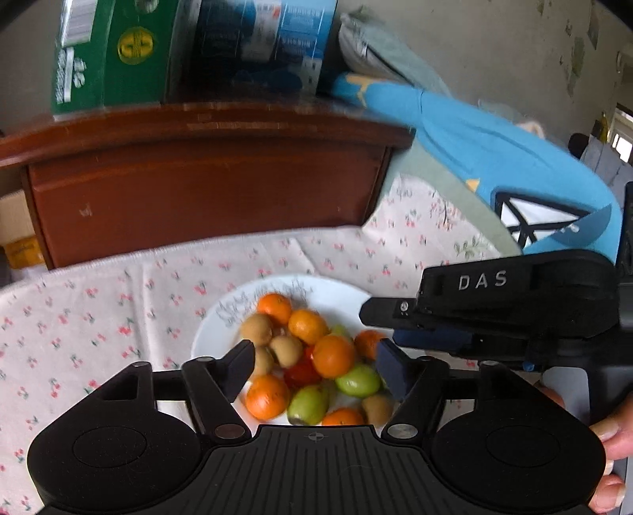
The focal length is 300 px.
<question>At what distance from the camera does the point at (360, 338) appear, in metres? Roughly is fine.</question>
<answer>0.25</answer>
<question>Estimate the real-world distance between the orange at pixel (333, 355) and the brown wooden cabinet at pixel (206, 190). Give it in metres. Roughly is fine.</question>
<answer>0.21</answer>
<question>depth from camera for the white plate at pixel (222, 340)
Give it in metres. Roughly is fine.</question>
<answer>0.23</answer>
